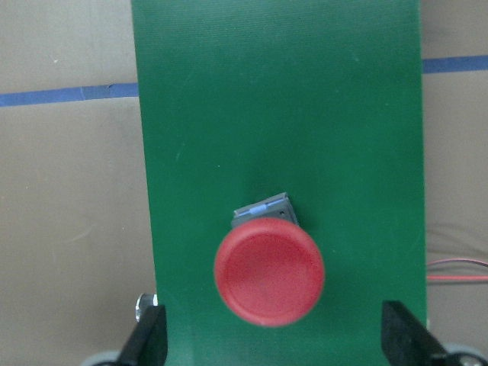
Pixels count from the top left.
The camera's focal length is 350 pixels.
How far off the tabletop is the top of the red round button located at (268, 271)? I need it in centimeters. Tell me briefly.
Its top is 11.7 centimeters up.
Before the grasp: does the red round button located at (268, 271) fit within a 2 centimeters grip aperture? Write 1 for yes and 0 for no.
0
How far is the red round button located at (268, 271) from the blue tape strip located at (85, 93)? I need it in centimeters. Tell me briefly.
That's roughly 21.0 centimeters.
